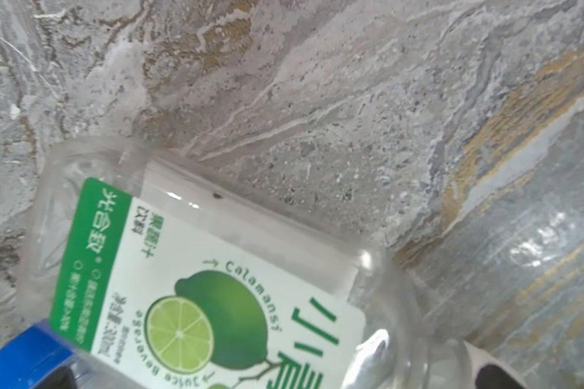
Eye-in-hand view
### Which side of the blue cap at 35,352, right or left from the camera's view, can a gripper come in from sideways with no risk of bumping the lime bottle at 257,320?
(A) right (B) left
B

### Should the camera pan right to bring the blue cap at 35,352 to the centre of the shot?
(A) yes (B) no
B

